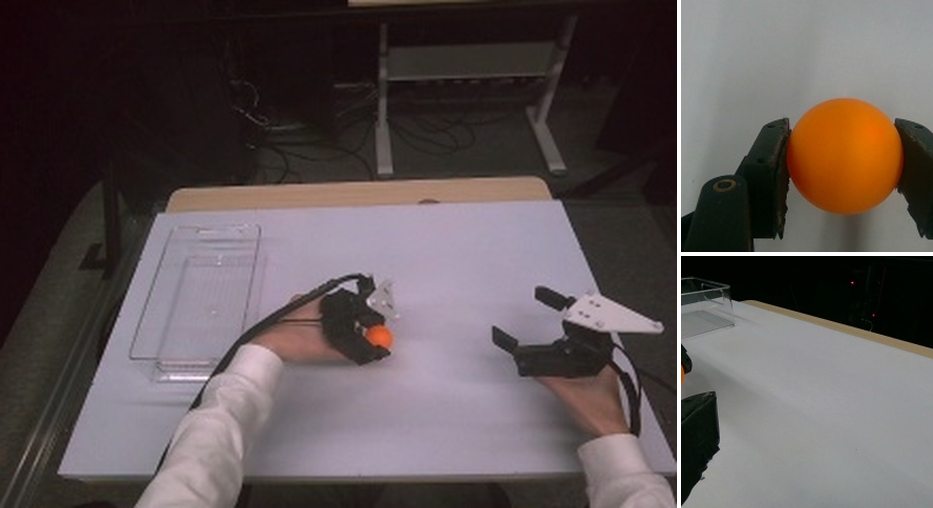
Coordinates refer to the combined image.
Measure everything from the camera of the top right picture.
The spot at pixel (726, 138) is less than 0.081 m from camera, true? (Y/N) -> N
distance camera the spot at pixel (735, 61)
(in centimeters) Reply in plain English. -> Along the camera's viewing axis, the spot at pixel (735, 61) is 17.2 cm out.
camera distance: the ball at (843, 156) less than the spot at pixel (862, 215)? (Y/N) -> Y
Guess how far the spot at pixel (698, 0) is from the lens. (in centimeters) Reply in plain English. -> In this image, the depth of the spot at pixel (698, 0) is roughly 18.6 cm.
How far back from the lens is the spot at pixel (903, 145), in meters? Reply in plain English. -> From the lens, the spot at pixel (903, 145) is about 0.082 m away.
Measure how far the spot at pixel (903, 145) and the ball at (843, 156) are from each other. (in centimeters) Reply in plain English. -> The 3D distance between the spot at pixel (903, 145) and the ball at (843, 156) comes to 2.2 cm.
